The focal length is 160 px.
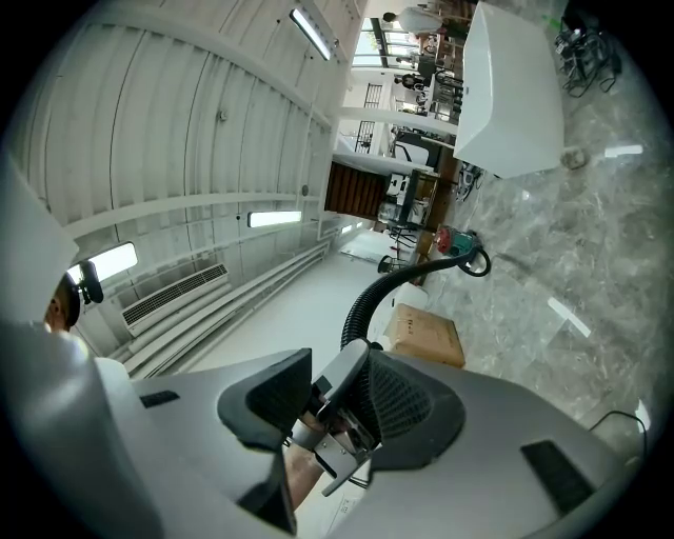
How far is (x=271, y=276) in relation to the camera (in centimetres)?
249.1

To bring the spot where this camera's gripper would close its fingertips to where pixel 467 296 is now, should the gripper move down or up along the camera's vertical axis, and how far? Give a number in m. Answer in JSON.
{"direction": "down", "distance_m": 0.193}

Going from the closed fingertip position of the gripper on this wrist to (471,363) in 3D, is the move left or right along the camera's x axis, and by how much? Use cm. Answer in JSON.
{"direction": "right", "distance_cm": 103.9}

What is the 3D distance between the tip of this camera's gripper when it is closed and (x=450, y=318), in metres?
1.963

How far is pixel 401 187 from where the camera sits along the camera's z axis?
3.531 meters

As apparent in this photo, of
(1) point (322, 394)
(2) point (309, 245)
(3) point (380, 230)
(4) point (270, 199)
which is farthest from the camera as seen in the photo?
(3) point (380, 230)

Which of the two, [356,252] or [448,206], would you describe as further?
[356,252]

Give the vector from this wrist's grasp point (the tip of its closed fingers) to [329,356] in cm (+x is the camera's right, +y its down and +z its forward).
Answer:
(-12.4, 100.1, 174.2)

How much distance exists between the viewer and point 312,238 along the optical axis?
4.041 m

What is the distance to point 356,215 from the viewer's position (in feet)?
15.493

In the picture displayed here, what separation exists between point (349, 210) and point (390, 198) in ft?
3.970

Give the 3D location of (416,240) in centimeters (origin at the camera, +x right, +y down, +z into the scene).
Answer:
(182.0, -74.3, 352.2)

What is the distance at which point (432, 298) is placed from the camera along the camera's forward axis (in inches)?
89.36

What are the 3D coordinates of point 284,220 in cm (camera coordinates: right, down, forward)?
(-85.6, -80.5, 235.6)

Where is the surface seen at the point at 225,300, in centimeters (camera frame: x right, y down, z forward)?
(-142.3, 35.9, 173.2)

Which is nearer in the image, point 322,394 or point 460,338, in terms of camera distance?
point 322,394

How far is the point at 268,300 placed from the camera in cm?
260.1

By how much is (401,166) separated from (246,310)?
4116 mm

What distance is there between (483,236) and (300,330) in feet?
8.211

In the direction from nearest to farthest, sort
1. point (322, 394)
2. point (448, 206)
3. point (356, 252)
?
1. point (322, 394)
2. point (448, 206)
3. point (356, 252)

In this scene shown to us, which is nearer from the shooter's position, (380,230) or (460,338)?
(460,338)

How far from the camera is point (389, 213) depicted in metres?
4.042

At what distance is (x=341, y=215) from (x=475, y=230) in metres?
4.267

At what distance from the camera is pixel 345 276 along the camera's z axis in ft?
12.603

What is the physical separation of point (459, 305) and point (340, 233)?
4736mm

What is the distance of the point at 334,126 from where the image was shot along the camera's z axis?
2770mm

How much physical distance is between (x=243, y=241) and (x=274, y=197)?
2.639 feet
